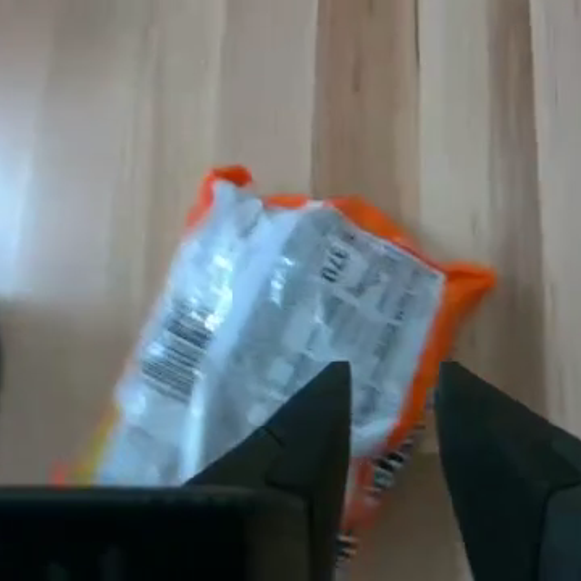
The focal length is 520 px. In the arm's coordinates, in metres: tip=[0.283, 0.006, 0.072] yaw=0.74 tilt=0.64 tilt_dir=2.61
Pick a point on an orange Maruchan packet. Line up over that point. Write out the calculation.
Orange Maruchan packet: at (268, 323)
Spot straight below the gripper: (419, 398)
Error right in the picture: about -0.044 m
Error up in the picture: about 0.023 m
Picture right, in the arm's axes = (cos(yaw), sin(yaw)) = (cos(0.74), sin(0.74)) = (0.738, 0.674)
Picture up, in the arm's axes = (-sin(yaw), cos(yaw)) = (-0.674, 0.738)
Move = error right * picture right + error up * picture up = -0.044 * (0.738, 0.674) + 0.023 * (-0.674, 0.738) = (-0.048, -0.013) m
Target = tip + move = (0.283, 0.006) + (-0.048, -0.013) = (0.235, -0.007) m
Distance to move = sqrt((-0.048)^2 + (-0.013)^2) = 0.050 m
Lined up already (within 0.02 m)? 0.050 >= 0.02, so no
